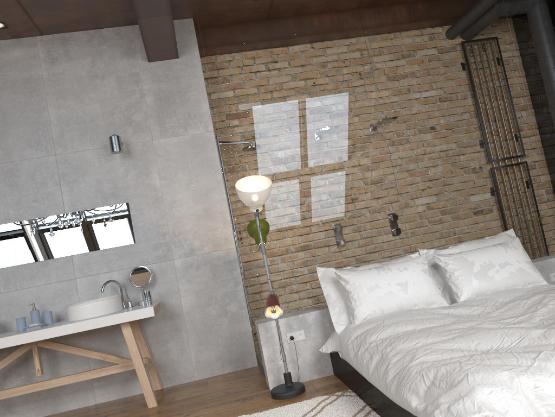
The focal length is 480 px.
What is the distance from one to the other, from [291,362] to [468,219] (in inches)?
77.3

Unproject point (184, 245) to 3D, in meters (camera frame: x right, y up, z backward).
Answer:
(-0.86, -0.34, -4.43)

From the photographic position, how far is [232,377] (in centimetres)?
419

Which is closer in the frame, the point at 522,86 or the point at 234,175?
the point at 234,175

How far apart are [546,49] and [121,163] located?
440cm

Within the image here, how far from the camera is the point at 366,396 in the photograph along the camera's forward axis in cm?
289

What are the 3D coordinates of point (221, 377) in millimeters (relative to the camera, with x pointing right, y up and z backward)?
(-493, -1494, -4266)

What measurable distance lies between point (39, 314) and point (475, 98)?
13.9 ft

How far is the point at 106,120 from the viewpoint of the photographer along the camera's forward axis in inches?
175

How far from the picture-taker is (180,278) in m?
4.40

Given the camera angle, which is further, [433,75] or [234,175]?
[433,75]

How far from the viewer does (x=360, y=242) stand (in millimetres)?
4029

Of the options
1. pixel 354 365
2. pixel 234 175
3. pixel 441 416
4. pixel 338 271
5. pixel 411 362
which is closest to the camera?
pixel 441 416

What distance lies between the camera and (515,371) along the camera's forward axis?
1.86 meters

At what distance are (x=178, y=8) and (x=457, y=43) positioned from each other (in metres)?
2.57

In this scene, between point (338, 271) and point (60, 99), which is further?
point (60, 99)

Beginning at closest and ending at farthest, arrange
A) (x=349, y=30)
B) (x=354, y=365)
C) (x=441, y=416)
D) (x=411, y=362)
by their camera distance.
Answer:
(x=441, y=416) → (x=411, y=362) → (x=354, y=365) → (x=349, y=30)

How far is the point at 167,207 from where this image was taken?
4446 mm

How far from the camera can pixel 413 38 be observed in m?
4.30

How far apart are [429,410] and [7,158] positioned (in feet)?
13.2

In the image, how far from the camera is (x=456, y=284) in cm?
350

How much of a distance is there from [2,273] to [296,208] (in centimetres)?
262

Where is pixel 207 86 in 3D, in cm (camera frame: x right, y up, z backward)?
(-73, 129, -506)
